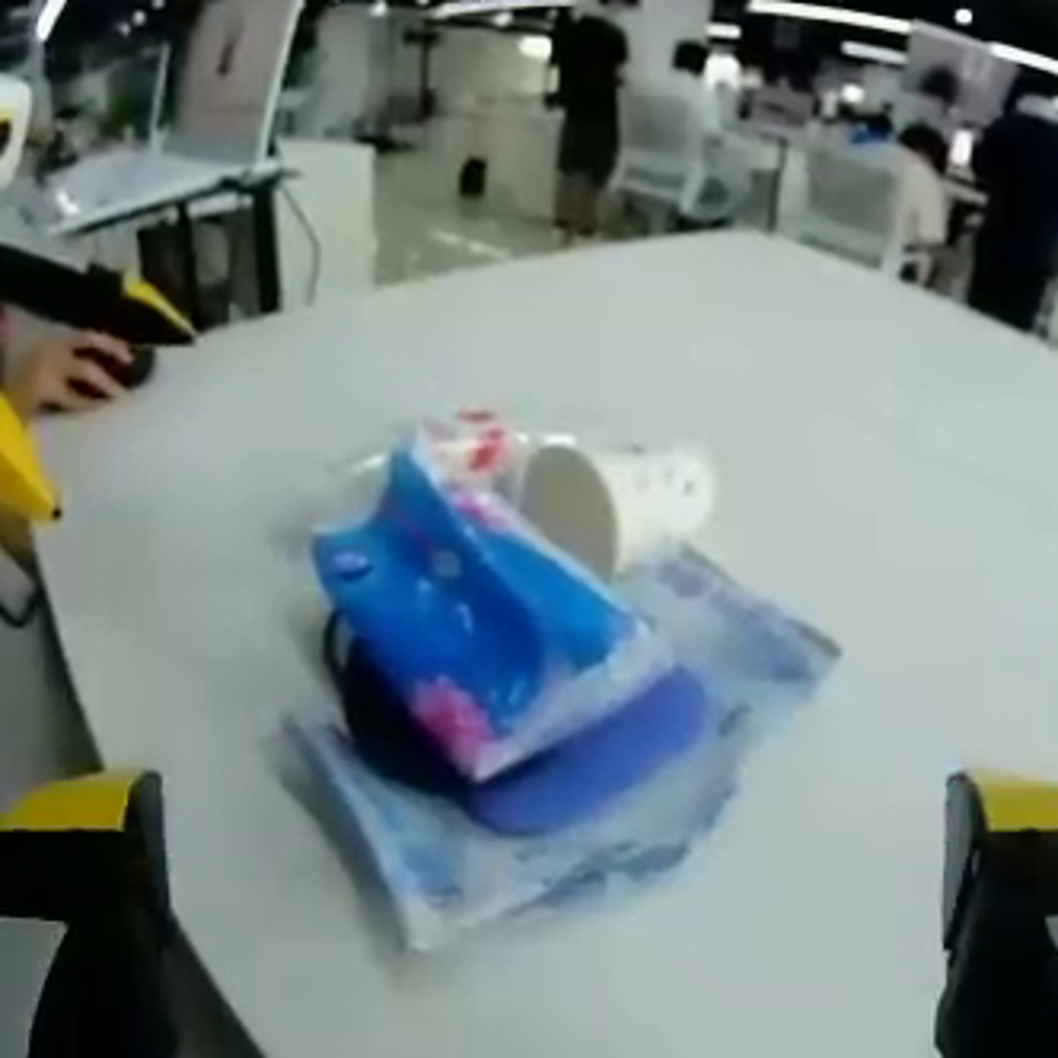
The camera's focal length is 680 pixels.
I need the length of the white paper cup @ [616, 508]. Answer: 3.8 in
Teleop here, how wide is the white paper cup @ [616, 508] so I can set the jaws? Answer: 2.3 in
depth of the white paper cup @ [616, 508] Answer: 11.8 in
